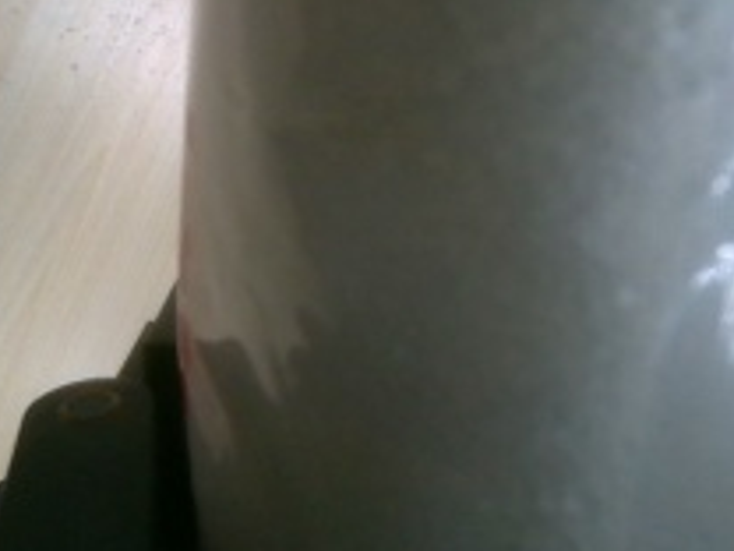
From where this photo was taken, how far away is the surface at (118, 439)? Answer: about 0.070 m
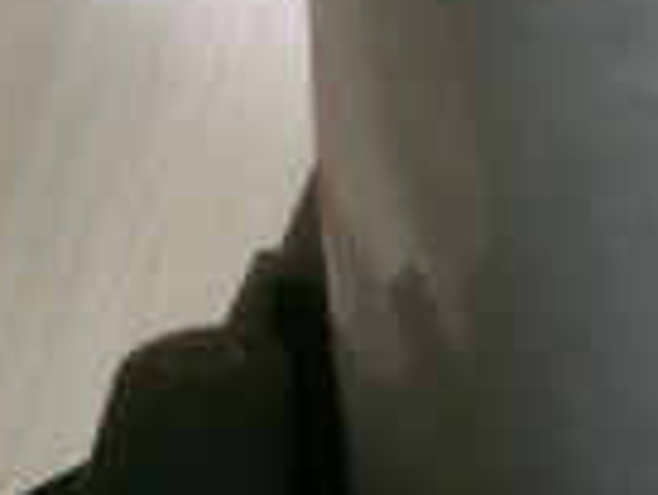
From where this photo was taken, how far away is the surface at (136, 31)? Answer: about 0.252 m
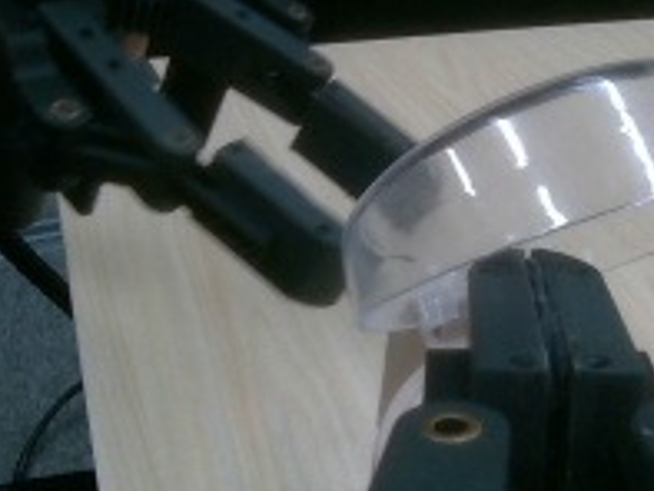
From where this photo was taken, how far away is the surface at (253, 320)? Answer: about 0.303 m
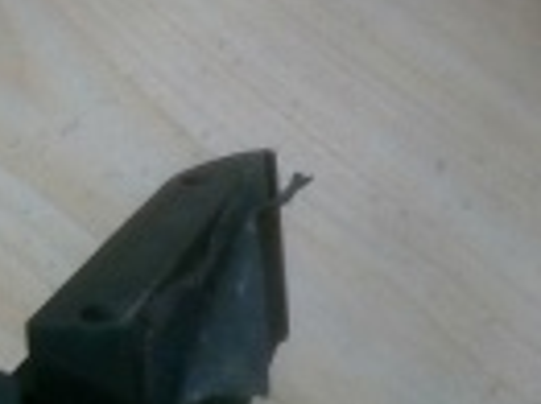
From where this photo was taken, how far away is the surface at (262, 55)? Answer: about 0.159 m
